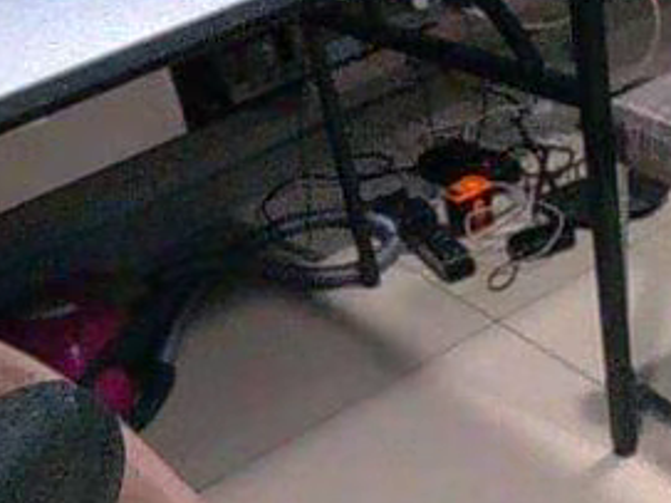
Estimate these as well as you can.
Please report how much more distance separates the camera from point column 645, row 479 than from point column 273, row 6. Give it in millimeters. 443
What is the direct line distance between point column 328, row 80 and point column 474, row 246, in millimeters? 384
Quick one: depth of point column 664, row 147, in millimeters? 1016
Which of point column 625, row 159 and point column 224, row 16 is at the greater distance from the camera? point column 625, row 159
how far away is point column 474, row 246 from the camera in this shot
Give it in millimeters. 1642
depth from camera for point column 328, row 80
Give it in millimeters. 1443
